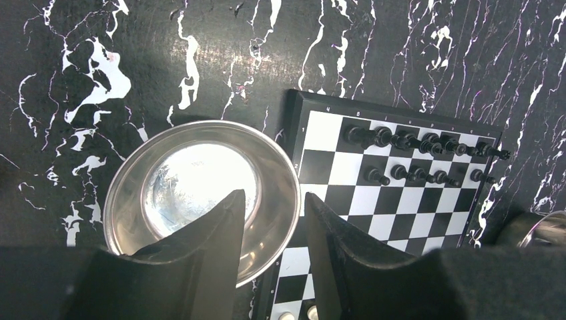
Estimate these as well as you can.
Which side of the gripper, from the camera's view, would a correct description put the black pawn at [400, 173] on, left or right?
right
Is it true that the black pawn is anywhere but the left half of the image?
yes
